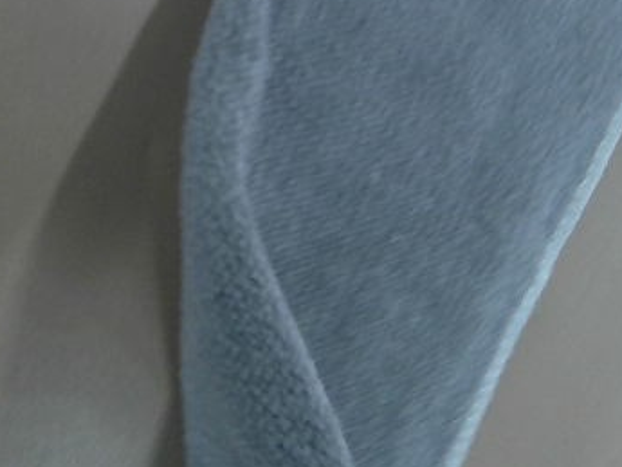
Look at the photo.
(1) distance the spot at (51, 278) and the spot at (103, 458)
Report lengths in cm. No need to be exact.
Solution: 4 centimeters
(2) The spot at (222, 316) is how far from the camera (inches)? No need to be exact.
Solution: It's roughly 8 inches from the lens.
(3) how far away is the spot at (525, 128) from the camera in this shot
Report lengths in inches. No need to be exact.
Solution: It's 9 inches away.
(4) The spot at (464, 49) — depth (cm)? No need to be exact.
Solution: Its depth is about 22 centimeters.
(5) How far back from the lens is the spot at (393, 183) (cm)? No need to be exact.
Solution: The spot at (393, 183) sits about 22 centimeters away.
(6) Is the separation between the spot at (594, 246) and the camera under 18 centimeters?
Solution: no
